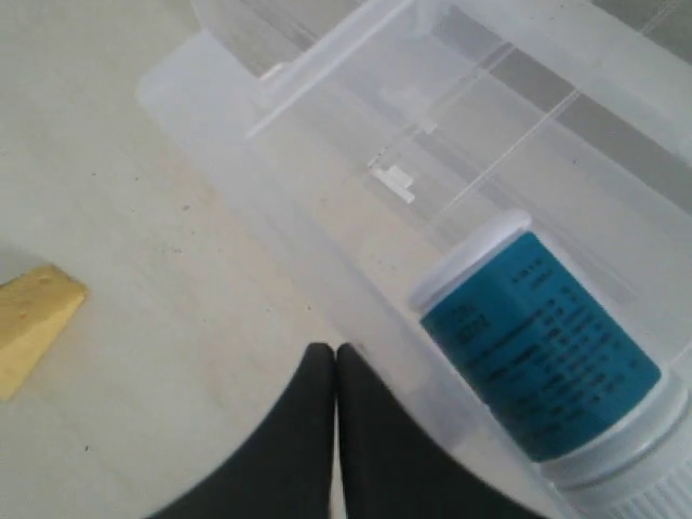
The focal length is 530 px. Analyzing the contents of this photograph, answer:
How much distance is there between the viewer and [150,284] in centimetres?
31.0

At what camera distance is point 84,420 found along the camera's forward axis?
28.5 centimetres

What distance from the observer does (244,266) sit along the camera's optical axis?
313 millimetres

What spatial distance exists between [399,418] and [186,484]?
0.756ft

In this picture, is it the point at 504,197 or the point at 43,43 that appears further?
the point at 43,43

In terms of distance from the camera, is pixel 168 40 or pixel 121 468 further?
pixel 168 40

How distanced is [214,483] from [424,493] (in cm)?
2.5

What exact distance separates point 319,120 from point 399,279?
116mm

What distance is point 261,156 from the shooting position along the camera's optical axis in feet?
1.108

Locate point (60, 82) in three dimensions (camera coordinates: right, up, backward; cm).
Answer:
(-19.1, 10.4, -36.1)

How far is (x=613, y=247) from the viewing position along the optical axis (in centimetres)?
30.8

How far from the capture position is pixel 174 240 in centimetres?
32.0

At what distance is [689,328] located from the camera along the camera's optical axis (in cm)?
29.2

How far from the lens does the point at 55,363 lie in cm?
29.6

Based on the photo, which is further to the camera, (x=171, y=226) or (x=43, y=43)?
(x=43, y=43)

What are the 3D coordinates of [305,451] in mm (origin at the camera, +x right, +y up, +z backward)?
(-5, -30, -74)

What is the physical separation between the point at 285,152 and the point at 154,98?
9.8 centimetres
